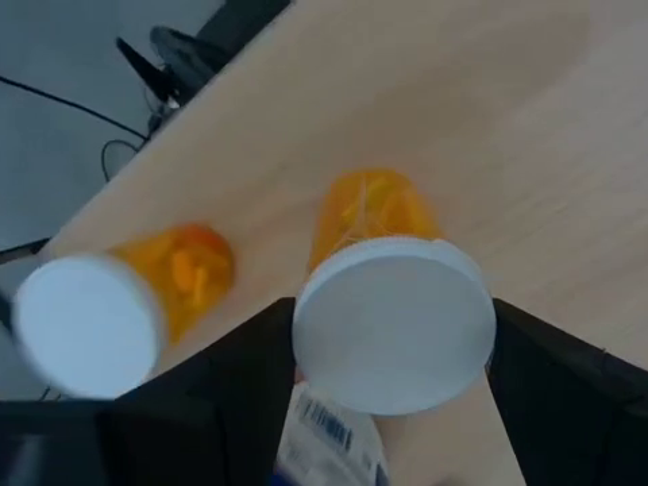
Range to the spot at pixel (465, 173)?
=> 6.3 in
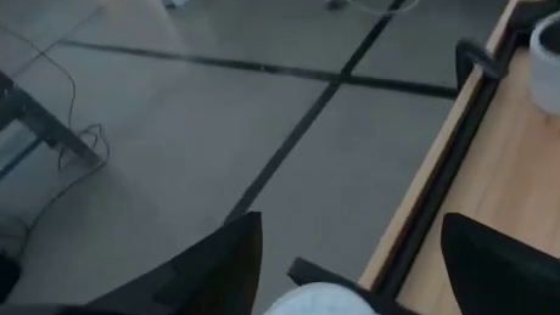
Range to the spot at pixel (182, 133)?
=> 90.0 in
